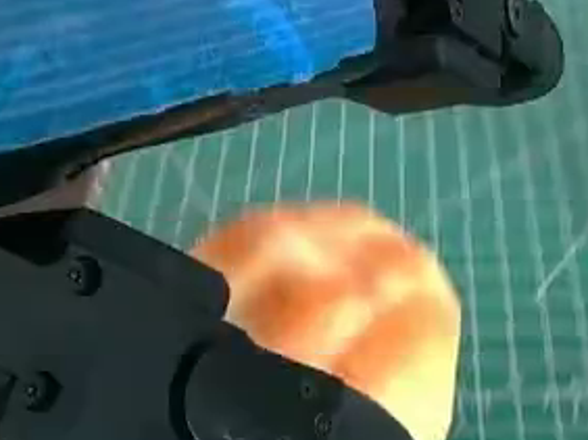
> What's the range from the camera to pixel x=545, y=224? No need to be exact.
approx. 24 cm
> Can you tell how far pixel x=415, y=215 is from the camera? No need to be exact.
approx. 25 cm
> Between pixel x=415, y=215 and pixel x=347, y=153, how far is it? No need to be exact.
approx. 3 cm
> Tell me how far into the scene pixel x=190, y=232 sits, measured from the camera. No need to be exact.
approx. 25 cm
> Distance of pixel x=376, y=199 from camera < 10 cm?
no
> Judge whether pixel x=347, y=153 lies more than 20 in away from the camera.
no
